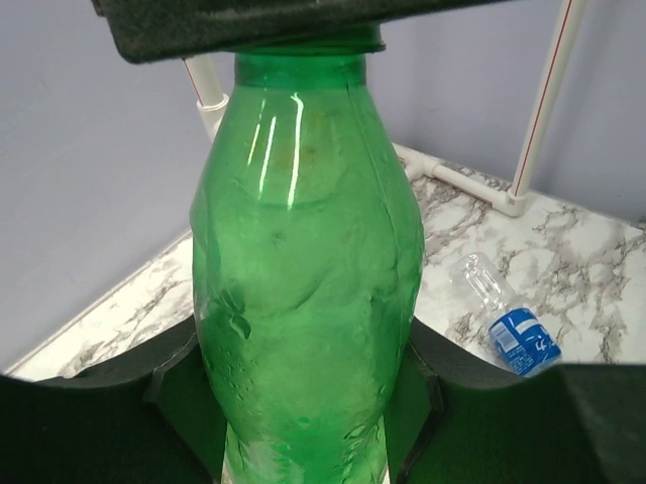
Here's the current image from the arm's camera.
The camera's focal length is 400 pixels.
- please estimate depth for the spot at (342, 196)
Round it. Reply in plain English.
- I'd estimate 3 in.
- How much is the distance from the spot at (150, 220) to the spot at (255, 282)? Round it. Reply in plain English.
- Close to 27 in.
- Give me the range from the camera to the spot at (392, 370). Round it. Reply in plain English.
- 4 in from the camera.
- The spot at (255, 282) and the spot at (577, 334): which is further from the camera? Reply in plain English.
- The spot at (577, 334) sits farther back.
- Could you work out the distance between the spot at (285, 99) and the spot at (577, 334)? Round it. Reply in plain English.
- Approximately 23 in.
